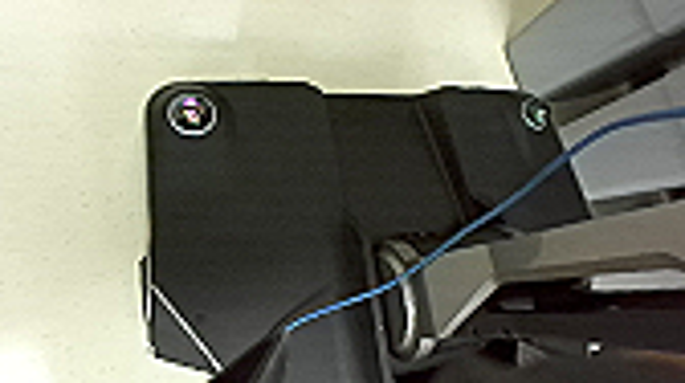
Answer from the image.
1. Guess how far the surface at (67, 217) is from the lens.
63.0 cm
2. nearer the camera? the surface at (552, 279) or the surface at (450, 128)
the surface at (552, 279)
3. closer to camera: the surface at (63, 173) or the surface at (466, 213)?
the surface at (466, 213)
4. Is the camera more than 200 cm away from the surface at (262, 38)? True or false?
false
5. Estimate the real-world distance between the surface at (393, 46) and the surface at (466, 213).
57.6 cm
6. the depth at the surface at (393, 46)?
94.3 cm
